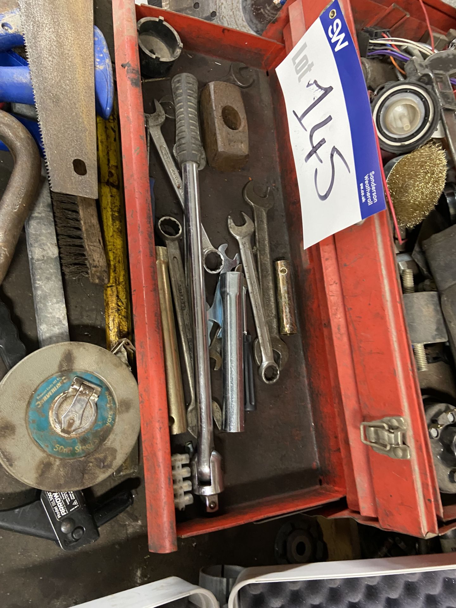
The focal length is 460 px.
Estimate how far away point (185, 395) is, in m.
0.517
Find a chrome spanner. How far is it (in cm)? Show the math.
Position in the image: (182, 312)
Edge pixels: (166, 216), (195, 436)
Apparent size = √((195 - 166)² + (436 - 216)²) = 222 px
Actual size ≈ 25.3 cm
Distance from the camera = focal length × actual size / apparent size = 460 × 25.3 / 222 = 52.4 cm
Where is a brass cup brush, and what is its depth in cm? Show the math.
Position in the image: (417, 183)
Edge pixels: (402, 225), (432, 142)
Apparent size = √((432 - 402)² + (225 - 142)²) = 88 px
Actual size ≈ 9.3 cm
Distance from the camera = focal length × actual size / apparent size = 460 × 9.3 / 88 = 48.6 cm
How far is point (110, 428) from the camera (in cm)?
52.3
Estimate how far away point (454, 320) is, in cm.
47.0
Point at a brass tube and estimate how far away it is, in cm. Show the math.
Position in the image: (169, 347)
Edge pixels: (160, 247), (179, 433)
Apparent size = √((179 - 160)² + (433 - 247)²) = 187 px
Actual size ≈ 20.4 cm
Distance from the camera = focal length × actual size / apparent size = 460 × 20.4 / 187 = 50.2 cm
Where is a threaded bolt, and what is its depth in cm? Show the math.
Position in the image: (417, 347)
Edge pixels: (405, 268), (422, 370)
Apparent size = √((422 - 405)² + (370 - 268)²) = 103 px
Actual size ≈ 10.8 cm
Distance from the camera = focal length × actual size / apparent size = 460 × 10.8 / 103 = 48.2 cm
